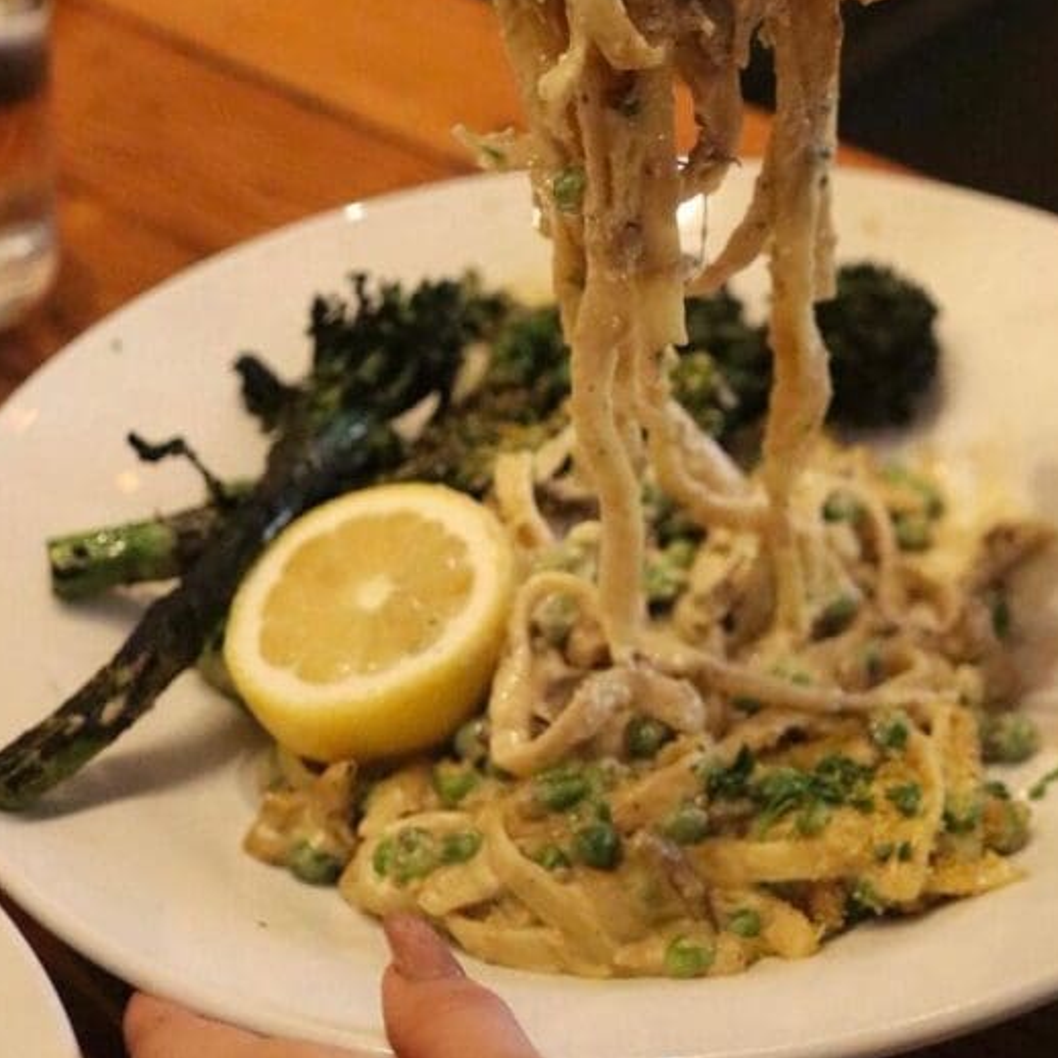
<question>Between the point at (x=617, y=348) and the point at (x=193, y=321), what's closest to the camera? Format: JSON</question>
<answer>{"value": "point at (x=617, y=348)"}</answer>
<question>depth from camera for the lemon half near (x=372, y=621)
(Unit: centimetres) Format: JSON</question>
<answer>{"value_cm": 77.3}</answer>
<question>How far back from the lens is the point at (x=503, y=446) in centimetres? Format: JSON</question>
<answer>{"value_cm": 83.8}</answer>
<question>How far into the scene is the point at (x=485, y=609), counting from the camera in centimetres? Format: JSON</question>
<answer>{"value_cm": 77.1}</answer>
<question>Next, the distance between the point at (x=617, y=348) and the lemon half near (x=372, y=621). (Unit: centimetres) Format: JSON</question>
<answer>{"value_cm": 8.1}</answer>
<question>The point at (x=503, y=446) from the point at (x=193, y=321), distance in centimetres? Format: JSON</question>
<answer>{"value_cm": 7.7}</answer>
